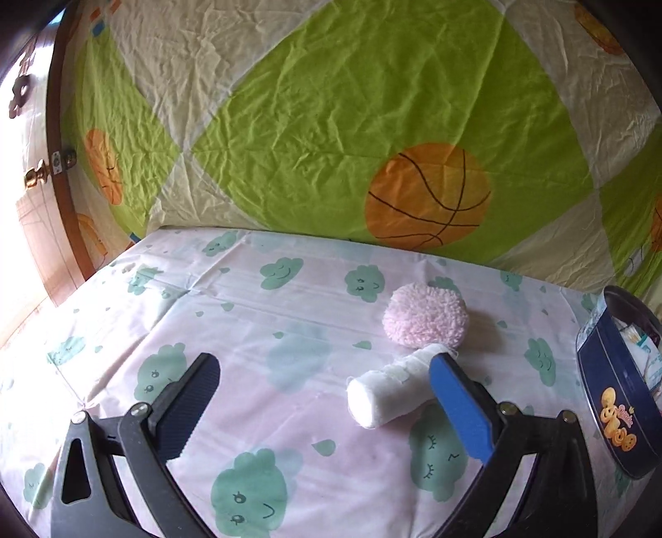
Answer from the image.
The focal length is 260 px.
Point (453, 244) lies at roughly 0.295 metres from the camera.
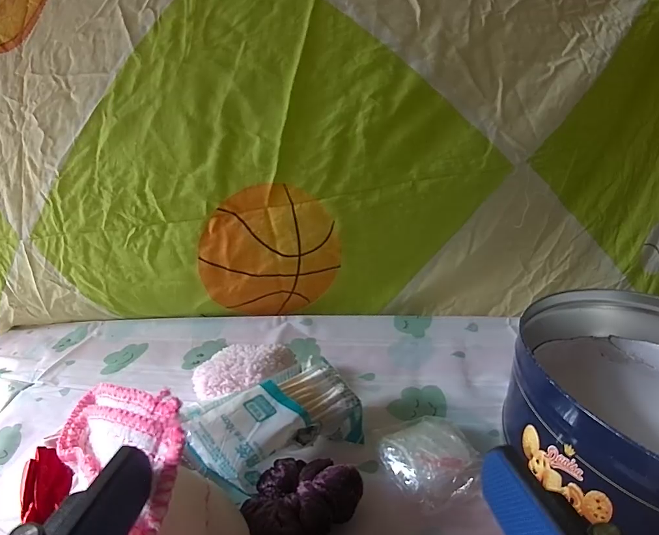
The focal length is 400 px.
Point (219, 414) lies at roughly 0.209 metres from the camera.
